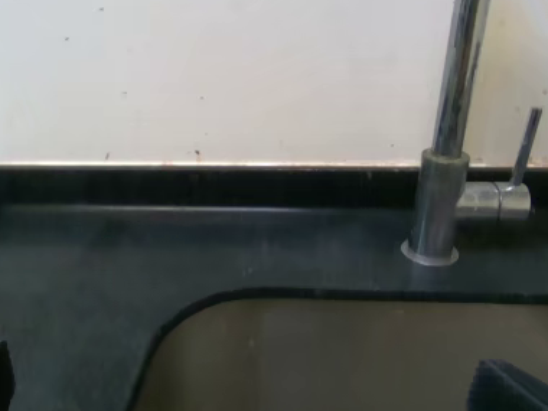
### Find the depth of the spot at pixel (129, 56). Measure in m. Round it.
0.45 m

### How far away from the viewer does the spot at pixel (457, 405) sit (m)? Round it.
0.40 m

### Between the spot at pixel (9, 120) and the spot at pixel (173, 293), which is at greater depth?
the spot at pixel (9, 120)

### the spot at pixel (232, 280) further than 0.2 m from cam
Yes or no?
yes

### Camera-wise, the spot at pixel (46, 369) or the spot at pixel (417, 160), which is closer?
the spot at pixel (46, 369)

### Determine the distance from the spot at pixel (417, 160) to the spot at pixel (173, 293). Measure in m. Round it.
0.28 m

